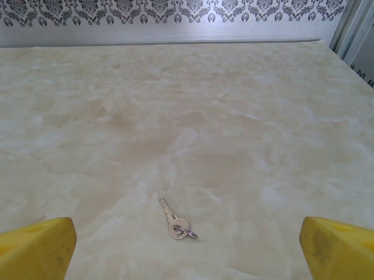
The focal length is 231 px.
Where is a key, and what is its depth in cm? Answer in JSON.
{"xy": [178, 224], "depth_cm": 18.2}
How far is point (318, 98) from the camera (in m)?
0.30
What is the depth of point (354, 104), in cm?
29.2
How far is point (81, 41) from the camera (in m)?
0.43
